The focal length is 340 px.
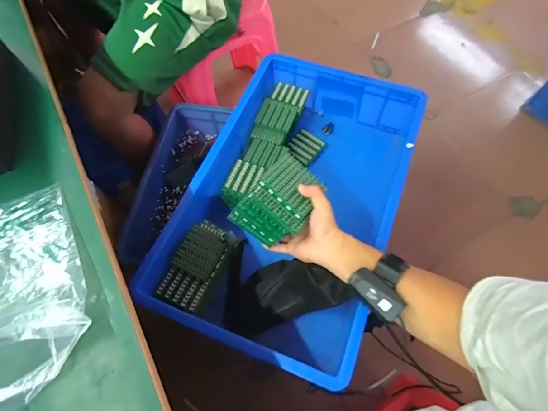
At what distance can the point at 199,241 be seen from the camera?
2.136ft

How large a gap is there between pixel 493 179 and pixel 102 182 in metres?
1.408

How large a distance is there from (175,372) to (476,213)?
4.042 ft

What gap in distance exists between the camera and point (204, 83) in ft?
3.450

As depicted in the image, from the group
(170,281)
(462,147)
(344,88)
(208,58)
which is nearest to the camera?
(170,281)

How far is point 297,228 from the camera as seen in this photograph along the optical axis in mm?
505

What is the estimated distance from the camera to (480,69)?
60.32 inches

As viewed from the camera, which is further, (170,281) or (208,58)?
(208,58)

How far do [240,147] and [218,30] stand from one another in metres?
0.323

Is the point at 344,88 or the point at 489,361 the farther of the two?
the point at 344,88

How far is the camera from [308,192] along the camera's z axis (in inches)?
20.02

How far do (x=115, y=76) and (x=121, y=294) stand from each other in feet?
2.028

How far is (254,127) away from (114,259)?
53.5 cm

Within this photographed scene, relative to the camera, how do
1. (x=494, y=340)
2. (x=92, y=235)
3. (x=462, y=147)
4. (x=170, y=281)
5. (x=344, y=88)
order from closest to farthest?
(x=494, y=340)
(x=92, y=235)
(x=170, y=281)
(x=344, y=88)
(x=462, y=147)

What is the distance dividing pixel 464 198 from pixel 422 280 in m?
1.087

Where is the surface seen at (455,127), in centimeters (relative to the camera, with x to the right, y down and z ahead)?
(71.2, -30.4, 132.8)

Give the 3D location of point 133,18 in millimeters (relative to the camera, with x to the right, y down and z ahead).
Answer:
(-328, -435, 790)

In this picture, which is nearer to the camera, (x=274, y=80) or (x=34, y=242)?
(x=34, y=242)

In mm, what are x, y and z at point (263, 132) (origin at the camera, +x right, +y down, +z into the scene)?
(-26, -174, 814)

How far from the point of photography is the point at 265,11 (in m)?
1.002

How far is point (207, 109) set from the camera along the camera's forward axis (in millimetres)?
969

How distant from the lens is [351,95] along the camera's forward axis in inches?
32.85

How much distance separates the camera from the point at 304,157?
850 mm
